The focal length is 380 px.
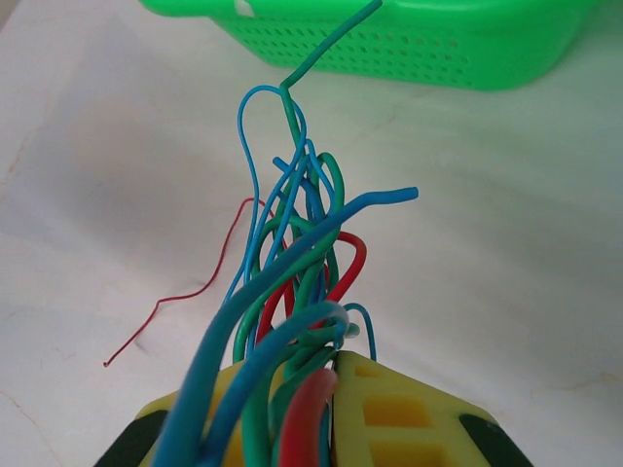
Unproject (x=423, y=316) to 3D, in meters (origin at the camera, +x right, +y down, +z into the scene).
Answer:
(0.056, 0.041, 0.189)

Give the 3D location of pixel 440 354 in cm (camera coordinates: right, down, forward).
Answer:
(6.2, 5.7, 18.1)

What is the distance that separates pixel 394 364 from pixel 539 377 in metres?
0.062

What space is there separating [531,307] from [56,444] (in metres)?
0.305

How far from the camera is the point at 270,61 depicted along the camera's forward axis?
10.28 inches

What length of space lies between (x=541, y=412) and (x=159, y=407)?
0.162m

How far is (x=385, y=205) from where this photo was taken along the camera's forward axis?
0.698 feet

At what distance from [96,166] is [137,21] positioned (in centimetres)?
15.4

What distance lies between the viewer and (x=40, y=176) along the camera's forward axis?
357mm

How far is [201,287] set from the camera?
9.72 inches

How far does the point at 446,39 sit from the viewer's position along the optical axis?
15.8cm

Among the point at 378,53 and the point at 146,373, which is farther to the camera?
the point at 146,373

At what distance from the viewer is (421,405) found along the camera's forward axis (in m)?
0.066

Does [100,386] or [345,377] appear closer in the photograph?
[345,377]

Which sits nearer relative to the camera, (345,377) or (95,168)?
(345,377)

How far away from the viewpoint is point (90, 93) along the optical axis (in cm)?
36.4

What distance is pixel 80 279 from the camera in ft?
0.966

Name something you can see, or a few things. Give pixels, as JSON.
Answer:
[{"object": "cables", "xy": [302, 243]}]
